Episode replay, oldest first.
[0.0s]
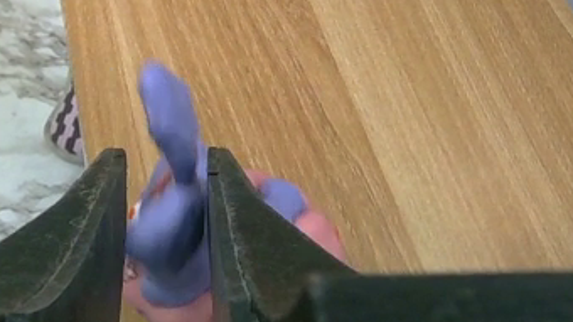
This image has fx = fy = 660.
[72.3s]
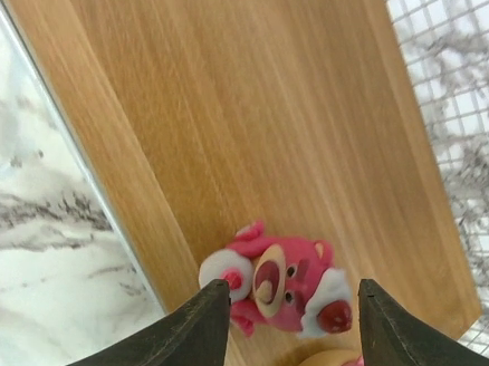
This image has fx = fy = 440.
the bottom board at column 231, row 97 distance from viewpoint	201 mm
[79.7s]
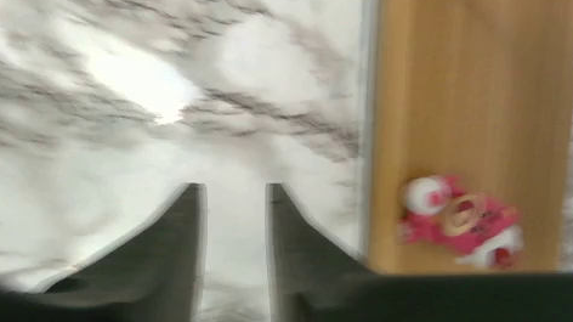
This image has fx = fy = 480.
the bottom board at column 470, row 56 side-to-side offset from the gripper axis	144 mm right
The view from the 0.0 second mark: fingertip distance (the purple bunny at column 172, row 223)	14 mm
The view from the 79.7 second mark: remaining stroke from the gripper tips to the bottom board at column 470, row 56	148 mm
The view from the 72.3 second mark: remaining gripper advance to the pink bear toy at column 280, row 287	8 mm
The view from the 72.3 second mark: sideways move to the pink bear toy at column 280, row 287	5 mm left
